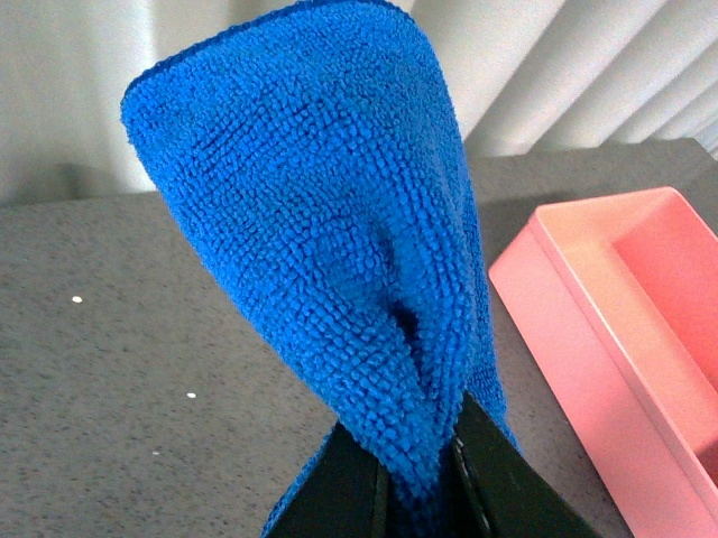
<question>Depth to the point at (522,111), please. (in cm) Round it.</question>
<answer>56 centimetres</answer>
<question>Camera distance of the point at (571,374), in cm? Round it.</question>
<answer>41 centimetres</answer>
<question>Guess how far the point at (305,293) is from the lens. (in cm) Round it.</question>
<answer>8 centimetres</answer>
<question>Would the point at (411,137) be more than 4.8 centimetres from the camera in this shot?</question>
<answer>yes</answer>
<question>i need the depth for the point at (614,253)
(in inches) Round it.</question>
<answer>23 inches</answer>
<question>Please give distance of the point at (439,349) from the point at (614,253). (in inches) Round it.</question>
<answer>24 inches</answer>
